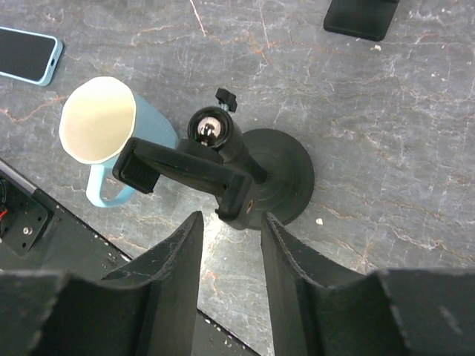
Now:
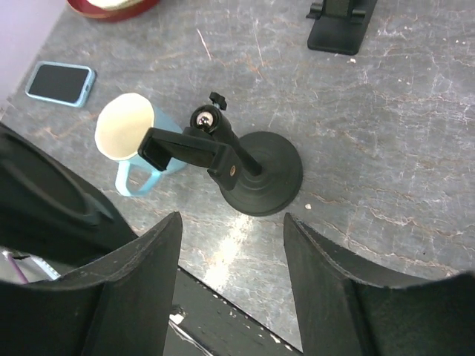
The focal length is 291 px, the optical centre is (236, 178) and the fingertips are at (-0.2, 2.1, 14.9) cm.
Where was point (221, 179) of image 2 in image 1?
[237, 219]
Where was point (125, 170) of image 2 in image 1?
[99, 176]
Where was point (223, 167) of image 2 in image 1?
[240, 205]
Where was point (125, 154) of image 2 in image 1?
[99, 156]
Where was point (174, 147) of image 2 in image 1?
[165, 169]
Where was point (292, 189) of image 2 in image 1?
[302, 201]
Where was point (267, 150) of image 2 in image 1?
[273, 153]
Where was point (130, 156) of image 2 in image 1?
[105, 159]
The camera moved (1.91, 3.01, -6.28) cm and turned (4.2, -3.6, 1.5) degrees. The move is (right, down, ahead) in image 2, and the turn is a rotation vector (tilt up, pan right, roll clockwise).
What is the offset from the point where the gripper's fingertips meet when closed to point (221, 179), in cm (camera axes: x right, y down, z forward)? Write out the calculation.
In image 1: (237, 219)
Lens distortion: small
With the camera's turn undone = (237, 219) rotated by (-4.2, 3.6, -1.5) degrees = (257, 241)
Parallax in y = 241 − 179 = 62 px
Pixels from centre = 241 − 178 = 63 px
Depth = (focal length × move down − pixels from centre × move ahead) / parallax = (291 × 3.01 − 63 × (-6.28)) / 62 = (875.91 − (-395.64)) / 62 = 1271.55 / 62 = 20.5 cm
Right of the camera = (x − centre x) × depth / focal length = (221 − 236) × 20.5 / 291 = -1.1 cm
Down from the camera = (y − centre y) × depth / focal length = (179 − 178) × 20.5 / 291 = 0.1 cm
Offset = (right, down, depth) − fingertips = (-1.1, 0.1, 20.5) − (-0.2, 2.1, 14.9) = (-0.9, -2.0, 5.6) cm
Between the fingers? no
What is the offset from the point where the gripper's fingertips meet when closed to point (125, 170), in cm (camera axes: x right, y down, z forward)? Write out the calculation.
In image 1: (99, 176)
Lens distortion: small
With the camera's turn undone = (99, 176) rotated by (-4.2, 3.6, -1.5) degrees = (121, 200)
Parallax in y = 200 − 170 = 30 px
Pixels from centre = 200 − 178 = 22 px
Depth = (focal length × move down − pixels from centre × move ahead) / parallax = (291 × 3.01 − 22 × (-6.28)) / 30 = (875.91 − (-138.16)) / 30 = 1014.07 / 30 = 33.8 cm
Right of the camera = (x − centre x) × depth / focal length = (125 − 236) × 33.8 / 291 = -12.9 cm
Down from the camera = (y − centre y) × depth / focal length = (170 − 178) × 33.8 / 291 = -0.9 cm
Offset = (right, down, depth) − fingertips = (-12.9, -0.9, 33.8) − (-0.2, 2.1, 14.9) = (-12.7, -3.0, 18.9) cm
Between the fingers? no
